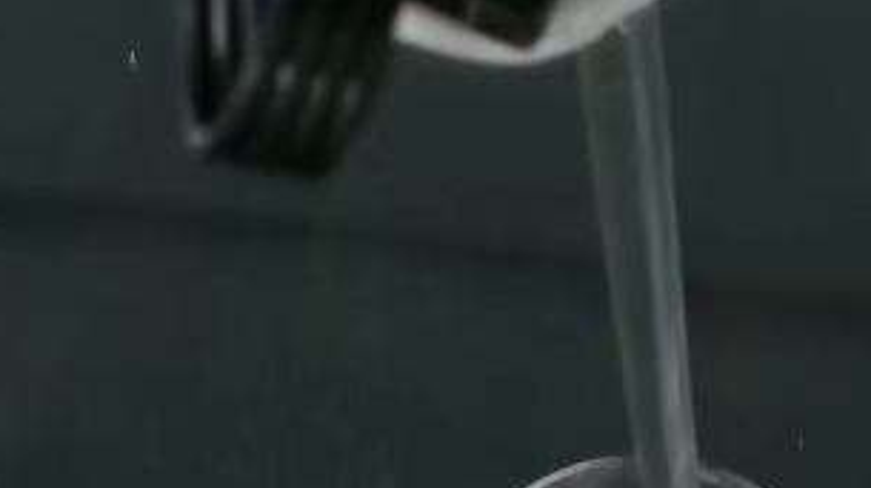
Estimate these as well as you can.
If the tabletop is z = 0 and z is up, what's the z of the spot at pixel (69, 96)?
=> 0.0in
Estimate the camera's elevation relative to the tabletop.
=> 14.1in
